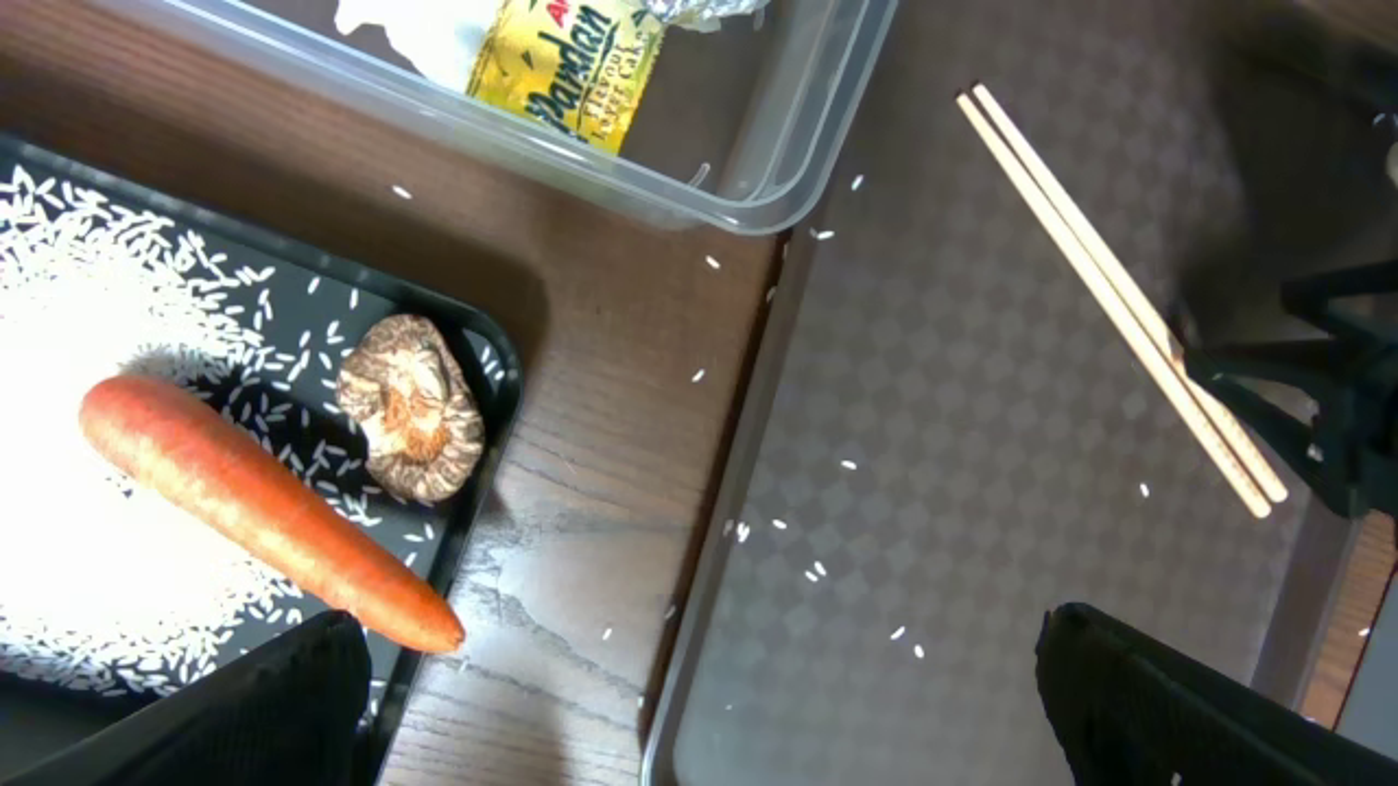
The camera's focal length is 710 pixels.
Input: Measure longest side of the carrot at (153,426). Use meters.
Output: 0.133 m.
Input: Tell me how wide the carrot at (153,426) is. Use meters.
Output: 0.023 m.
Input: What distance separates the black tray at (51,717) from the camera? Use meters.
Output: 0.237 m.
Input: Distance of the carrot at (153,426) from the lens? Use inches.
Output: 8.2 in.
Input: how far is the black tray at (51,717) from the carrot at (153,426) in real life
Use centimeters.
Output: 11.8 cm.
